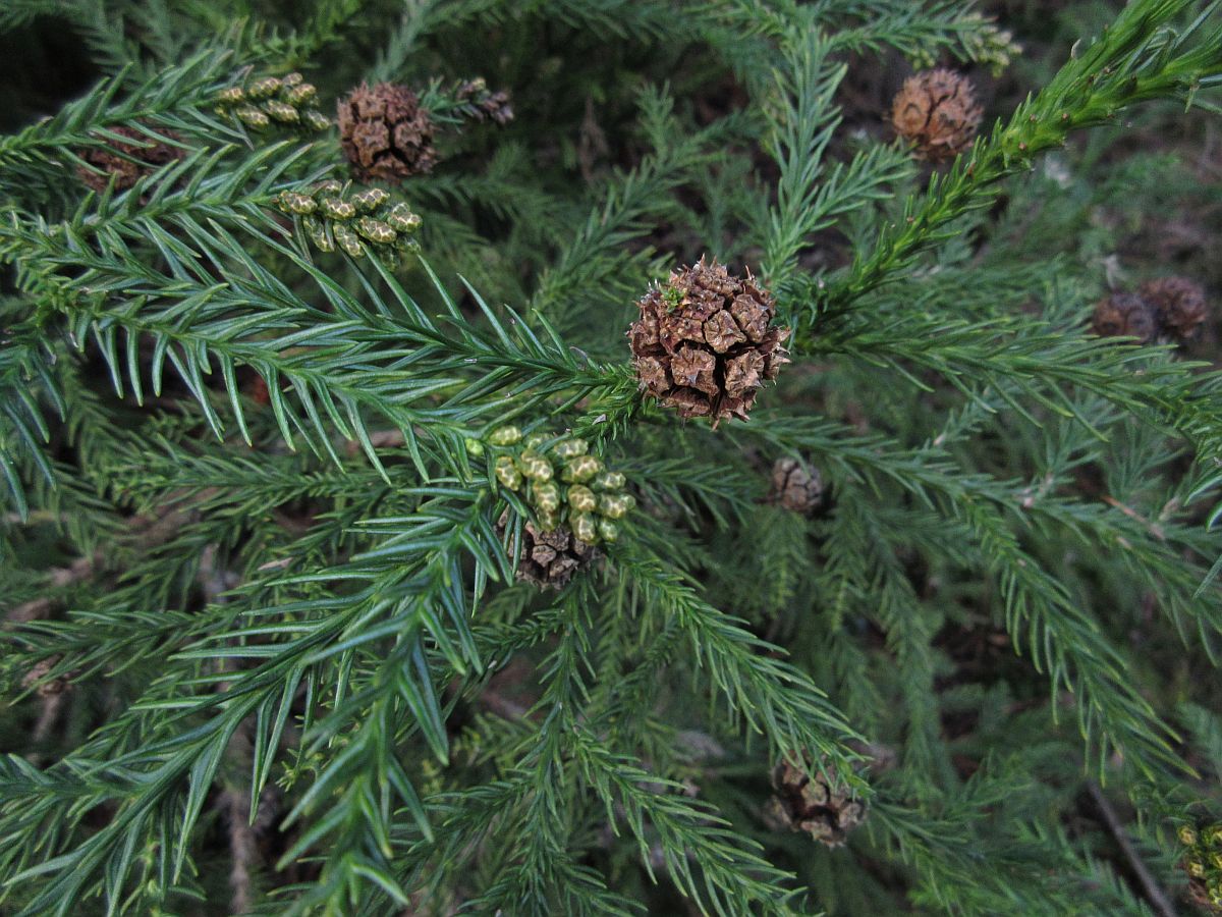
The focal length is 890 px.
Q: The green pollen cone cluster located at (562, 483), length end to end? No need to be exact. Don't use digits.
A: Two centimetres.
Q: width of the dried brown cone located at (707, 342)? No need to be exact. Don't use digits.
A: Two centimetres.
